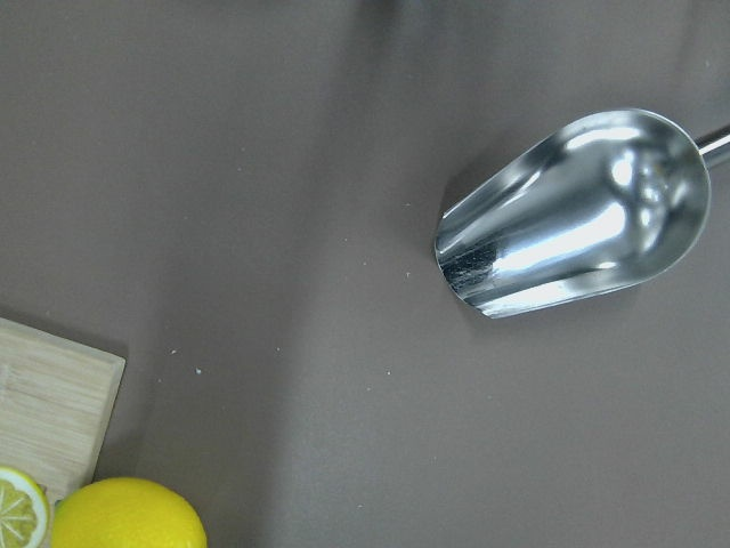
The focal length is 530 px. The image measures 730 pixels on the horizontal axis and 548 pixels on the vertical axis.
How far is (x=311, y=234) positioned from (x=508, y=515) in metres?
0.220

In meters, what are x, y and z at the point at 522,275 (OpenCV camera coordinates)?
(0.094, 0.002, 0.316)

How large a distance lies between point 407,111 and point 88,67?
0.197 m

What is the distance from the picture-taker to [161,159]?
0.325 m

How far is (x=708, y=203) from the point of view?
11.28 inches

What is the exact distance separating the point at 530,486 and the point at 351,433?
121 mm

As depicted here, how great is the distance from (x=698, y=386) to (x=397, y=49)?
0.940ft

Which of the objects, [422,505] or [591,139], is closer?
[591,139]

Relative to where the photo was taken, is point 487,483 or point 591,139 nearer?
point 591,139

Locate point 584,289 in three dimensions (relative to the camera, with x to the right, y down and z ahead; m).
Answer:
(0.128, 0.010, 0.310)

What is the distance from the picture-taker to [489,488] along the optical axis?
1.115ft

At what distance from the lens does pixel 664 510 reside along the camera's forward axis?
1.123 ft

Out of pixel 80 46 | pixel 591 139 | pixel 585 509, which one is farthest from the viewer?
pixel 585 509

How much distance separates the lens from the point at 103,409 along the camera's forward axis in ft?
1.043

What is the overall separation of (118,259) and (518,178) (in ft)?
0.815

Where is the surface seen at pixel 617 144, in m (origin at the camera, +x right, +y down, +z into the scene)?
(0.142, -0.072, 0.298)

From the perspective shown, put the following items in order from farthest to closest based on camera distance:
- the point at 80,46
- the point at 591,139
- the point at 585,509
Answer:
1. the point at 585,509
2. the point at 80,46
3. the point at 591,139

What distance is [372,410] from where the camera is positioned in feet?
1.102

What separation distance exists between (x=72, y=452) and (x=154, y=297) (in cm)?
10.4

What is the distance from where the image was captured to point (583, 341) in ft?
1.101

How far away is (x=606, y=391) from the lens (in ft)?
1.107

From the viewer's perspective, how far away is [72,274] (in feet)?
1.077

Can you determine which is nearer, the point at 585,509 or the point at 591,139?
the point at 591,139
